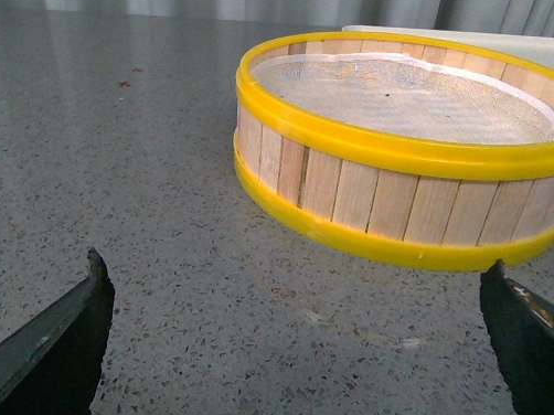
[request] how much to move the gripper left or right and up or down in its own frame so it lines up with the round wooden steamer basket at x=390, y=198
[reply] 55 mm to the right and 35 mm down.
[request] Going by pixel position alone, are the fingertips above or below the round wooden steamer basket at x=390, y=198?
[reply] Below.
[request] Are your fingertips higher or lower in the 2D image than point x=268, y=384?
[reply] Higher.
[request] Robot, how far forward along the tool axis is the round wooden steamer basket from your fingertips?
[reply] 98 mm.
